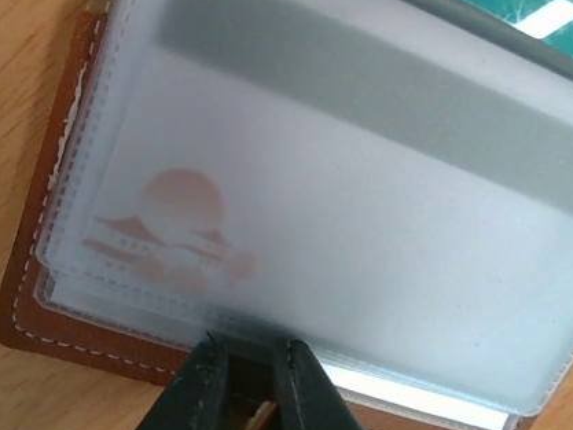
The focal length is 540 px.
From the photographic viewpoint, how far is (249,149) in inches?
3.30

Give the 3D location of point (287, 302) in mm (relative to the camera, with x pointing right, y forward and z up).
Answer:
(0, 93, -15)

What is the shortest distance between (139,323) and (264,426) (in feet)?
0.091

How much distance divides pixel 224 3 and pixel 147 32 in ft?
0.040

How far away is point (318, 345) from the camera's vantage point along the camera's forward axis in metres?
0.096

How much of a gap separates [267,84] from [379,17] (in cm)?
2.0

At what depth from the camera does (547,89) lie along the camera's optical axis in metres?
0.086

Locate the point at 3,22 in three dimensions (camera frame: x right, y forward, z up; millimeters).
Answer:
(-43, 76, 29)

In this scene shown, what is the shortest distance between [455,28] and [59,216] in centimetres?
6.9

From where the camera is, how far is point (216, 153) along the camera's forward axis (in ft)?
0.274

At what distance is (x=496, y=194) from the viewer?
91 mm

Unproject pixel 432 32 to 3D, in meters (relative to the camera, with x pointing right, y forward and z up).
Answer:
(0.022, 0.081, 0.028)

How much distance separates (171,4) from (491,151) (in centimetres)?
5.5

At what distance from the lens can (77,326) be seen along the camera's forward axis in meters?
0.093

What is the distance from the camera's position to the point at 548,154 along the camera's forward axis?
0.293 ft

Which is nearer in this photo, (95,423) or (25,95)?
(25,95)

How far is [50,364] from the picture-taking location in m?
0.095

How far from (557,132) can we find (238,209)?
5.3cm

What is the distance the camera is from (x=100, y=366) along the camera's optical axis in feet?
0.317
